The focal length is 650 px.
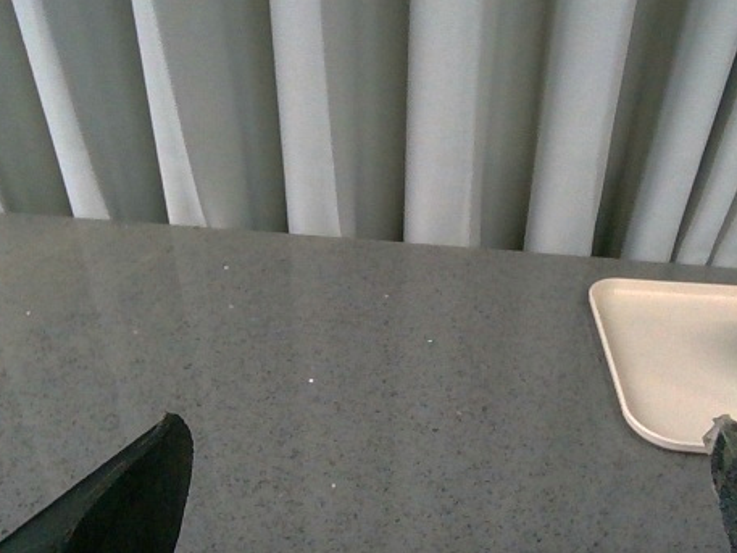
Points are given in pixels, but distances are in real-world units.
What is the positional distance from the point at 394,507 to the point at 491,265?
13.04 inches

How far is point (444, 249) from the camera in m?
0.683

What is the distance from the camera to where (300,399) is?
466 mm

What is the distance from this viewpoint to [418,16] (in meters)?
0.579

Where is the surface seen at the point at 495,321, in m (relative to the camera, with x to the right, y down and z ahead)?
(0.111, 0.040, 0.557)

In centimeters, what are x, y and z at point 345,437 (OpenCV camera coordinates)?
(-1.5, 10.9, 43.0)

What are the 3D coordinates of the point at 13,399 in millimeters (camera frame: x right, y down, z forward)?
(-257, 89, 467)

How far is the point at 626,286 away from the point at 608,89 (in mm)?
180

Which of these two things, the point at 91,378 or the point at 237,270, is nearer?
the point at 91,378

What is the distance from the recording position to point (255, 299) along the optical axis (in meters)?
0.593

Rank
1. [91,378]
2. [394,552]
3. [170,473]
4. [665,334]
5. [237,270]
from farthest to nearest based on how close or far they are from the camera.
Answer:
[237,270], [665,334], [91,378], [394,552], [170,473]

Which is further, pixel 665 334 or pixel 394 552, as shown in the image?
pixel 665 334

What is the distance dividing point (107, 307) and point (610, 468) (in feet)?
1.433

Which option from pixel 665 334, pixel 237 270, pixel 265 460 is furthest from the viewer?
pixel 237 270

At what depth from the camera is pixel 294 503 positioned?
38.0 cm

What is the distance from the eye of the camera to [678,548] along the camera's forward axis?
13.79 inches

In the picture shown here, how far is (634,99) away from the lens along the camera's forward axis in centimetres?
61.3

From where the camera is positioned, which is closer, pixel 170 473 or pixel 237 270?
pixel 170 473

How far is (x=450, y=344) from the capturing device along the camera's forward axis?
1.728ft

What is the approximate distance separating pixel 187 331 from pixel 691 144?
479 mm

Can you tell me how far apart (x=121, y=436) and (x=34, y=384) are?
0.100 metres

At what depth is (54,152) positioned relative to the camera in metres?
0.740

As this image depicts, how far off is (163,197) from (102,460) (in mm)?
391
